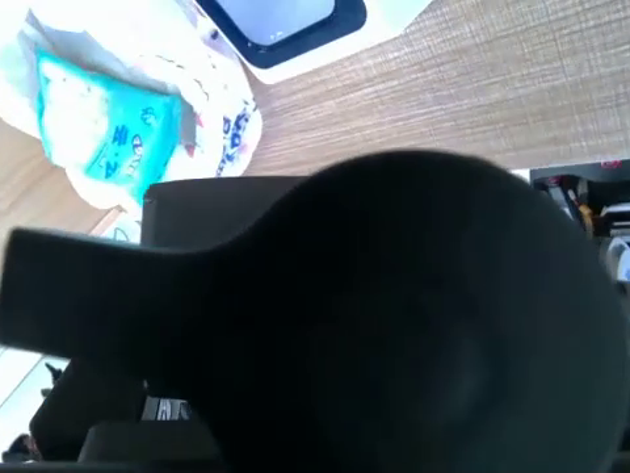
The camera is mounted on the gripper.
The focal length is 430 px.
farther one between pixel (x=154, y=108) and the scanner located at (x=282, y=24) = Pixel (x=154, y=108)
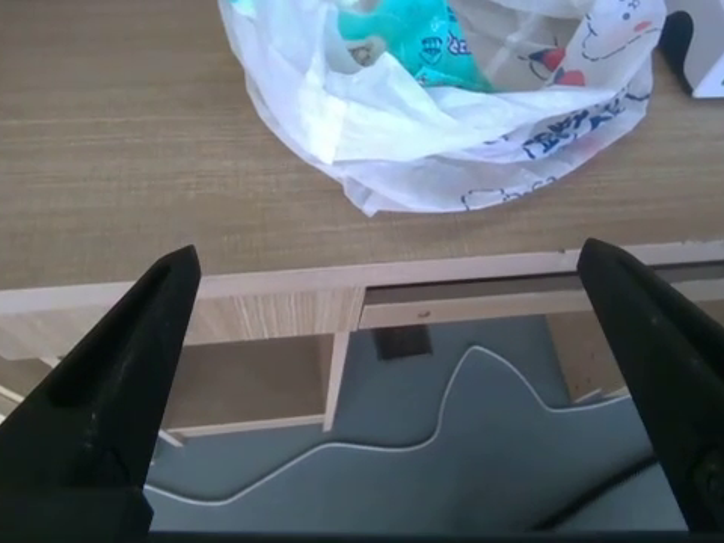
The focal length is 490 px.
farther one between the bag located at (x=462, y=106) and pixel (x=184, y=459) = Pixel (x=184, y=459)
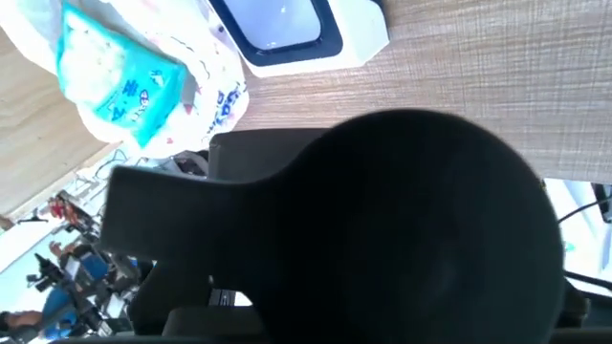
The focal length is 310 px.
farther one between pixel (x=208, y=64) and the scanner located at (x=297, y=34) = Pixel (x=208, y=64)
